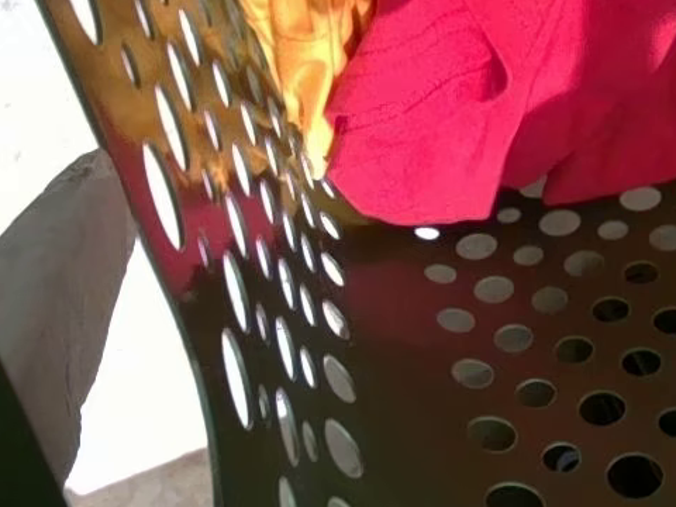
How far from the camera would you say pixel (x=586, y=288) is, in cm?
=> 29.4 cm
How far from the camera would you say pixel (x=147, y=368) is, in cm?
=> 51.6 cm
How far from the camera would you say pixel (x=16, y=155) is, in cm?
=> 45.2 cm
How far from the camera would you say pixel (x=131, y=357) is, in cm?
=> 50.7 cm
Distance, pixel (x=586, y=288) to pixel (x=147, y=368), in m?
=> 0.296 m
